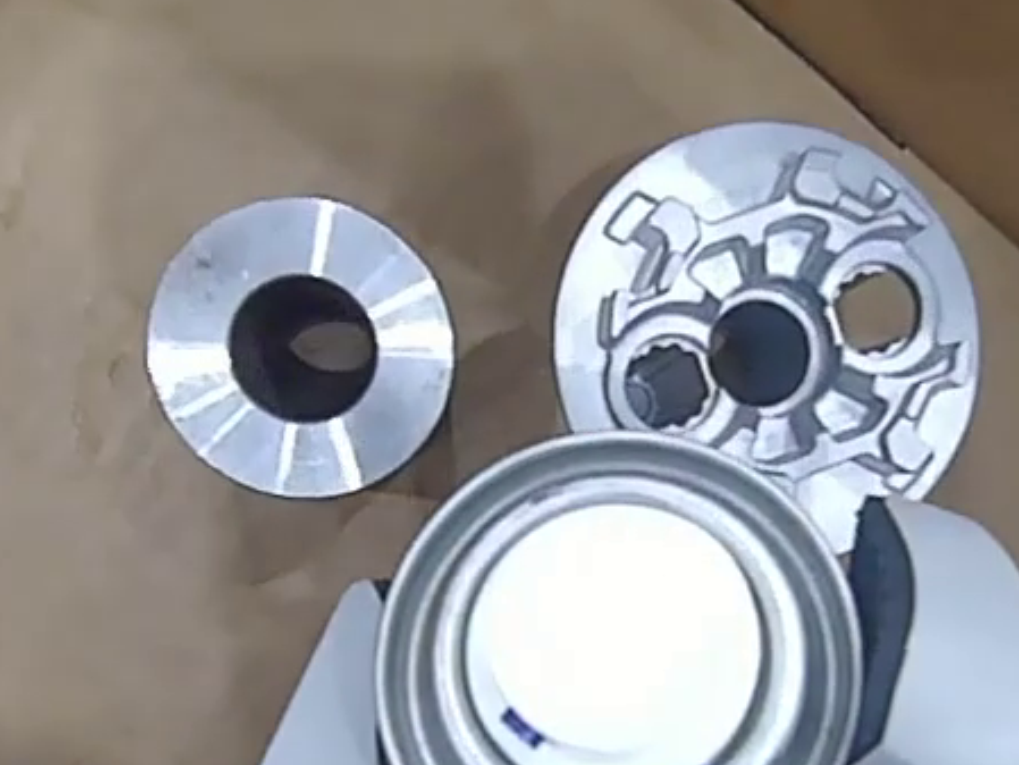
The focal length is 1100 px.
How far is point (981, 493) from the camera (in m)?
0.216
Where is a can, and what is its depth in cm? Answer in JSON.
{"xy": [611, 666], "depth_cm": 10.1}
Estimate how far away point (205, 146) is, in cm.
18.4
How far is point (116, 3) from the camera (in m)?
0.178
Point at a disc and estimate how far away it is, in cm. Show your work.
Location: (659, 271)
Edge pixels: (581, 230), (974, 397)
Size in the image = √((974 - 581)² + (397 - 230)²) = 427 px
Physical size ≈ 6.9 cm
Depth = focal length × physical size / size in the image = 1100 × 6.9 / 427 = 17.8 cm
